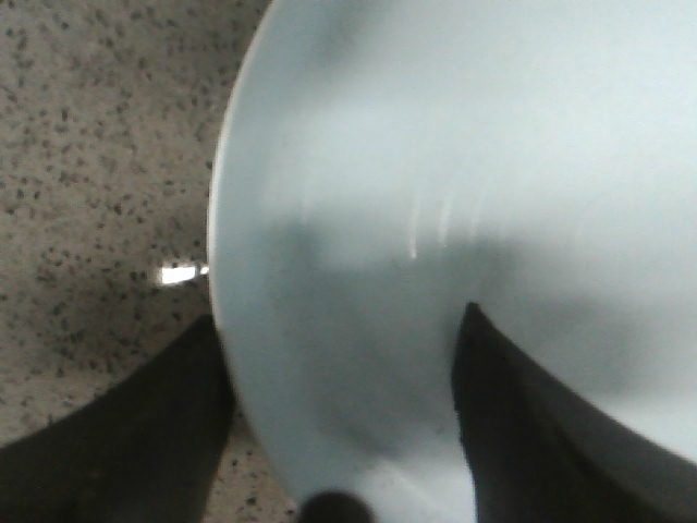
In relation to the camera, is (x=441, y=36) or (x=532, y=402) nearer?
(x=532, y=402)

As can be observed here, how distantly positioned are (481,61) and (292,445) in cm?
9.5

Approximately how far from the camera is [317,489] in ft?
0.41

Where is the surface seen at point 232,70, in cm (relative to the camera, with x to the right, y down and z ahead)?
(-2.5, -3.6, 11.5)

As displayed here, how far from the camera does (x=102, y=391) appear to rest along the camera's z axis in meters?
0.13

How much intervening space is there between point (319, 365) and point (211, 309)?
28mm

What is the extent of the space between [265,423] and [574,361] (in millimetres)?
73

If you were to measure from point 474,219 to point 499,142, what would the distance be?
0.057 feet

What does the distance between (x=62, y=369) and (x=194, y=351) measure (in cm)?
4.7

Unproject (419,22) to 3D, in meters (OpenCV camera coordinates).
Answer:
(0.015, -0.045, 0.113)

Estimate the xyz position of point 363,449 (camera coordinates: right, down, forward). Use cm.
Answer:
(0.3, 4.9, 12.5)

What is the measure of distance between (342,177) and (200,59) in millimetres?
39

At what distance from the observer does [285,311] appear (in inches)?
4.77

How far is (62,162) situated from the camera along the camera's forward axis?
118mm

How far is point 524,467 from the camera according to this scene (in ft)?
0.28

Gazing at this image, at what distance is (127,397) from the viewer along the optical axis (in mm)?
82

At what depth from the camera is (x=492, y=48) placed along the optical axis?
113 mm

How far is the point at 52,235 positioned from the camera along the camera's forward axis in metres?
0.12

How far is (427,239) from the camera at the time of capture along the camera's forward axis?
120mm

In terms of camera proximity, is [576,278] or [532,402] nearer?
[532,402]
